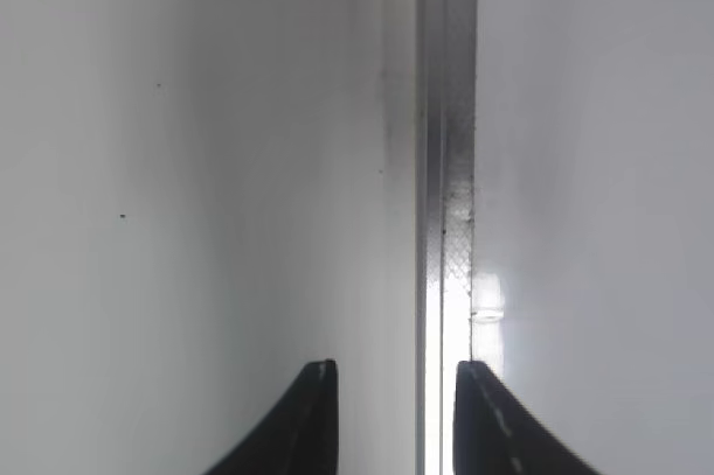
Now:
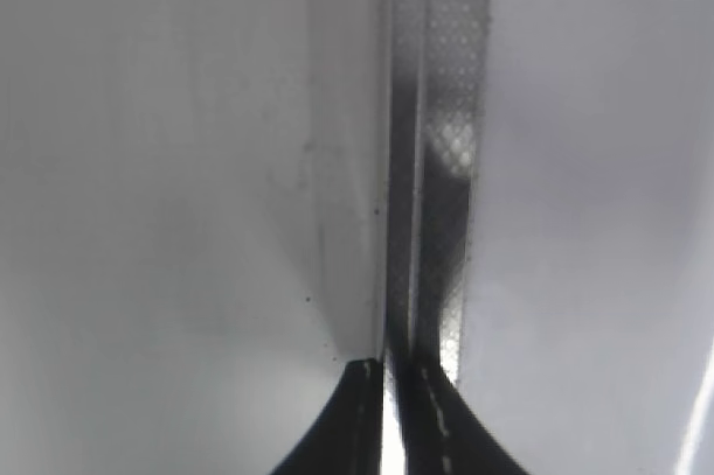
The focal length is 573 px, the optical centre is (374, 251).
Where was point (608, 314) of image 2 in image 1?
[560, 169]
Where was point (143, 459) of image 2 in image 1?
[291, 264]
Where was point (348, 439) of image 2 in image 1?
on the gripper
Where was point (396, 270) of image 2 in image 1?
[436, 141]
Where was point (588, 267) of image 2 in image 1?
[545, 139]
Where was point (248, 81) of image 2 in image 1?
[362, 39]
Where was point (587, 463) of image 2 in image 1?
[559, 274]
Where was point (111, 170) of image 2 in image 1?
[293, 87]
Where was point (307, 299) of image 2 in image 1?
[388, 160]
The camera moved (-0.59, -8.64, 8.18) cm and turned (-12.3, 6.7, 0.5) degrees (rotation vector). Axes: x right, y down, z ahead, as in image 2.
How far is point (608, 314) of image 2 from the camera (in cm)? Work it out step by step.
Same point in image 1: (560, 169)
Lens distortion: small
Corrected for the turn = (560, 169) rotated by (12.3, -6.7, -0.5) degrees = (495, 41)
Shift in y = 41 - 314 = -273 px
Pixels from centre = 41 - 251 = -210 px
Depth = (focal length * move down - pixels from centre * move ahead) / shift = (573 * (-8.64) - (-210) * 8.18) / (-273) = (-4950.72 - (-1717.8)) / (-273) = -3232.92 / (-273) = 11.8 cm
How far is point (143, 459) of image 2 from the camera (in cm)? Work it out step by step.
Same point in image 1: (291, 264)
Lens distortion: small
Corrected for the turn = (291, 264) rotated by (12.3, -6.7, -0.5) degrees = (218, 139)
Shift in y = 139 - 459 = -320 px
Pixels from centre = 139 - 251 = -112 px
Depth = (focal length * move down - pixels from centre * move ahead) / shift = (573 * (-8.64) - (-112) * 8.18) / (-320) = (-4950.72 - (-916.16)) / (-320) = -4034.56 / (-320) = 12.6 cm
